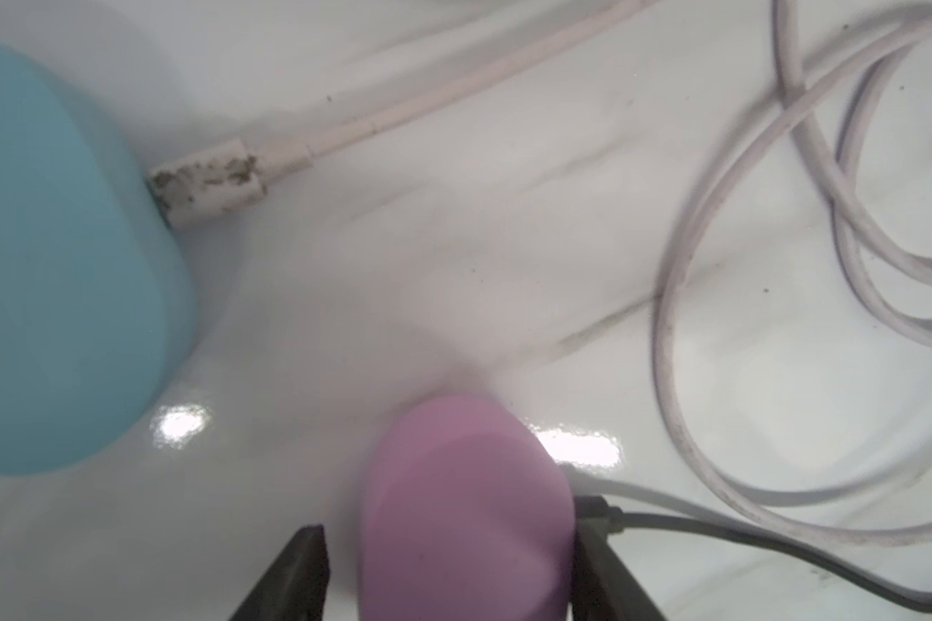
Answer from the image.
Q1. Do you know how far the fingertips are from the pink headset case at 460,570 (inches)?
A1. 0.6 inches.

